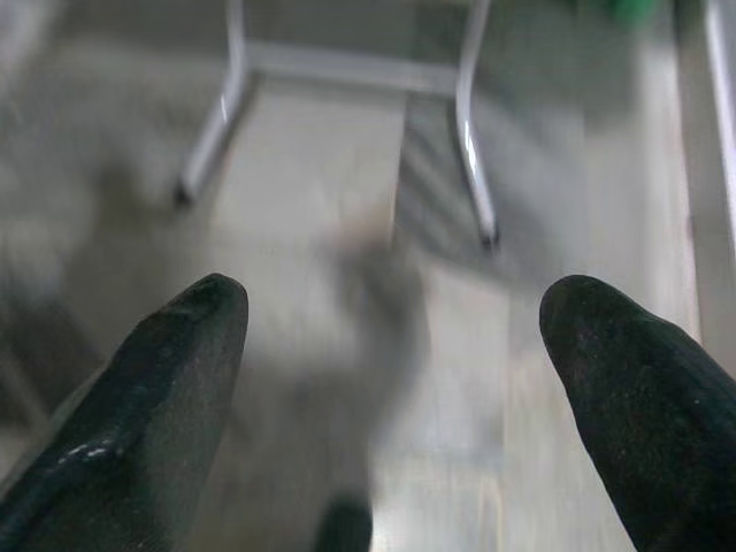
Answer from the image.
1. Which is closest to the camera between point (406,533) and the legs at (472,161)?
point (406,533)
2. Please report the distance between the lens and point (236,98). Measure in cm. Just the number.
76.1
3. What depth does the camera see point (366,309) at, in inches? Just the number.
26.9
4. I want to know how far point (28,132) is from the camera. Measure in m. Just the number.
0.838
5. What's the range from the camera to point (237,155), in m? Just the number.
0.798
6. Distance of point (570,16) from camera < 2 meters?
yes
